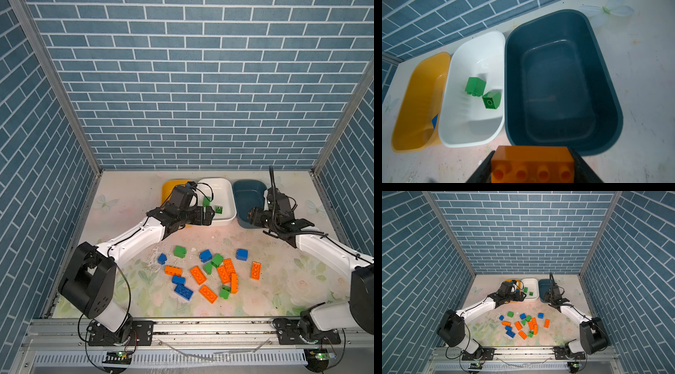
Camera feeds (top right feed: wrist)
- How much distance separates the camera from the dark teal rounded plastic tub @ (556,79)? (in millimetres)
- Depth: 233 millimetres.
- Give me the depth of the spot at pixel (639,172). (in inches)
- 6.2 inches, roughly.
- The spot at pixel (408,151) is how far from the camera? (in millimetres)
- 229 millimetres or so.
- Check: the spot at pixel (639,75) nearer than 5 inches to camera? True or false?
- False.
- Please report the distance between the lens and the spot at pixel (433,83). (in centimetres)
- 35.6 centimetres or so.
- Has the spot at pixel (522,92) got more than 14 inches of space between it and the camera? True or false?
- False.
